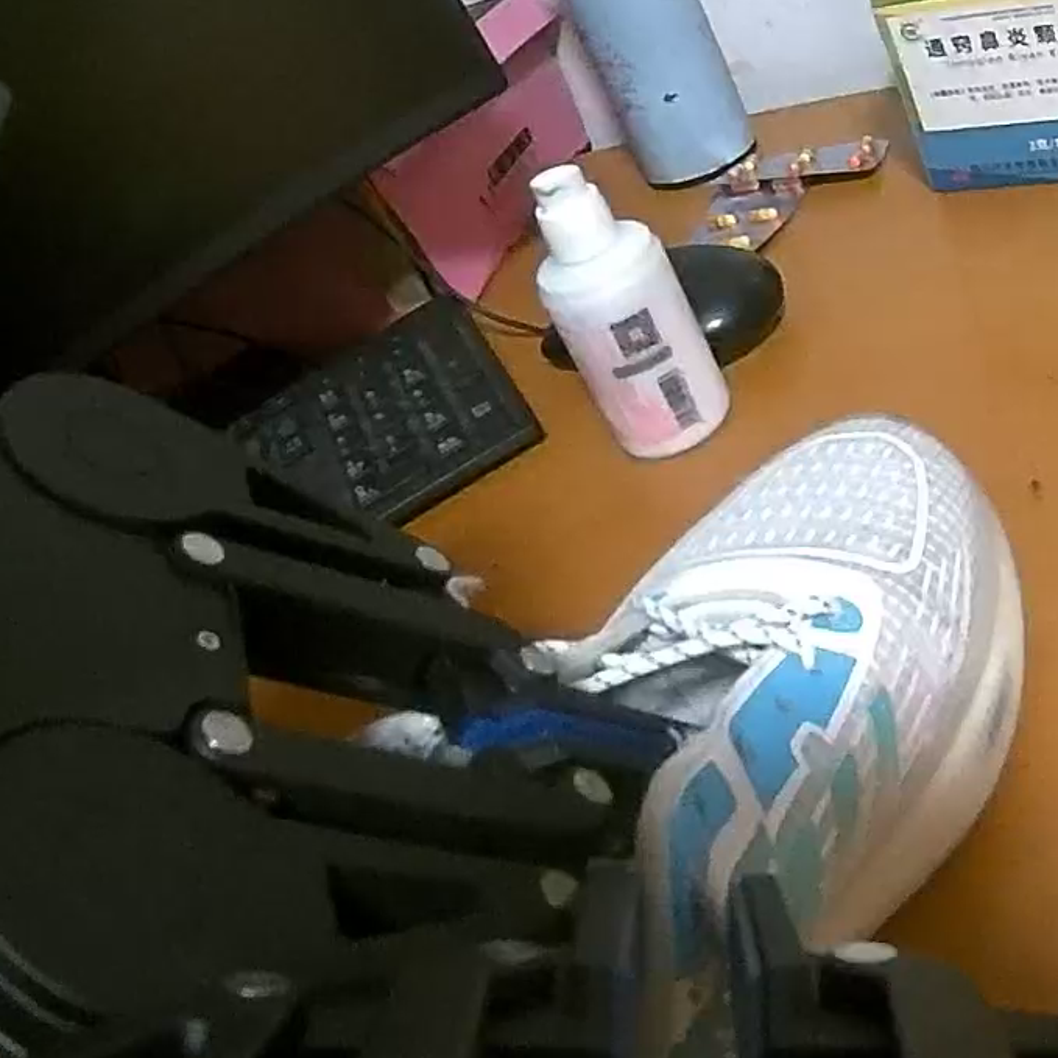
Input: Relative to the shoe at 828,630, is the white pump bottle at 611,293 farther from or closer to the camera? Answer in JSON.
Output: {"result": "farther"}
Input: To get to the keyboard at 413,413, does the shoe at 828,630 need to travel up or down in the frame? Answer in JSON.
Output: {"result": "up"}
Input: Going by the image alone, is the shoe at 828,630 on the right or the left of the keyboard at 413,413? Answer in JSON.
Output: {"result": "right"}
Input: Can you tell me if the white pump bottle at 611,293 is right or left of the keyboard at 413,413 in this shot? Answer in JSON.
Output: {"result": "right"}
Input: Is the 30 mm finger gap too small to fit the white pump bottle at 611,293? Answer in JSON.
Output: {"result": true}
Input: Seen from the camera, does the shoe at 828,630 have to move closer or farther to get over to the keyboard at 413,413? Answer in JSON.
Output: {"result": "farther"}
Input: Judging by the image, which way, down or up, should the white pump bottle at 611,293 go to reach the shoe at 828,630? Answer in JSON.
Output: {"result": "down"}
